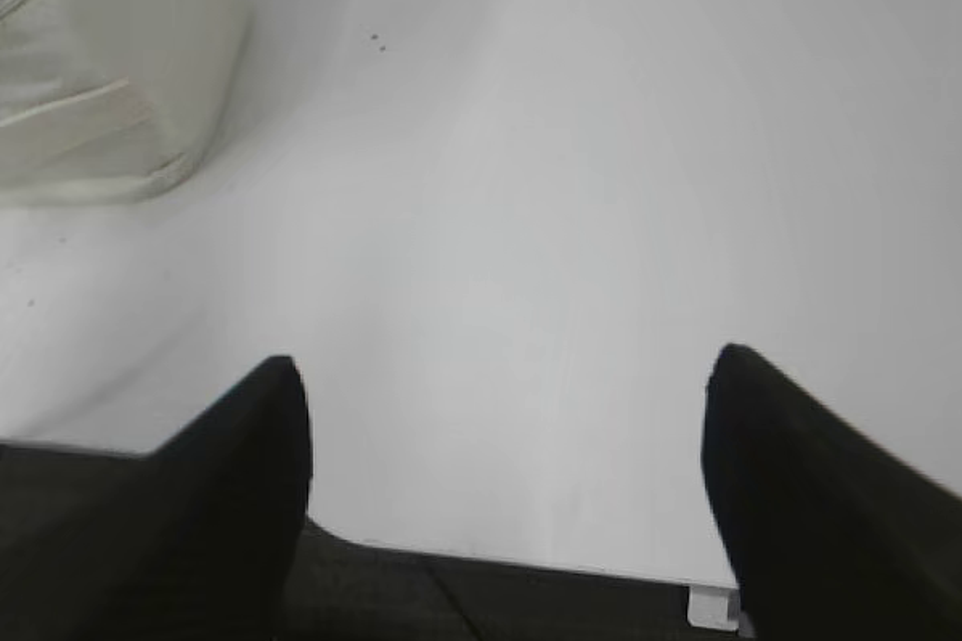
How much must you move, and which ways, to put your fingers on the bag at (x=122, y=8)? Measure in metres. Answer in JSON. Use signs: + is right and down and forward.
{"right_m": -0.141, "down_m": -0.033, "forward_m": 0.214}
